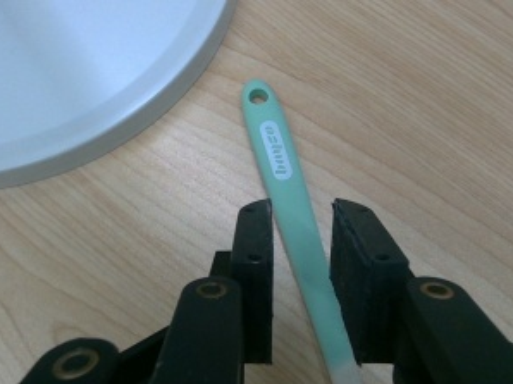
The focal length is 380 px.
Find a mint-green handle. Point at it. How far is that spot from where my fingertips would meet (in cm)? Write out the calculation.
Where the fingertips would meet: pixel (300, 228), depth ≈ 11.2 cm
Mint-green handle: pixel (295, 214), depth ≈ 13.5 cm
Forward = object depth − fingertip depth = 13.5 − 11.2 = 2.3 cm
Right of the fingertips ≈ 0.0 cm
Down from the fingertips ≈ -0.4 cm
Total distance = √(forward² + right² + down²) = √(2.3² + 0.0² + (-0.4)²) = 2.3 cm
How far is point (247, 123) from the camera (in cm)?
14.7
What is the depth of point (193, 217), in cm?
14.0
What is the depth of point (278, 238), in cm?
13.8
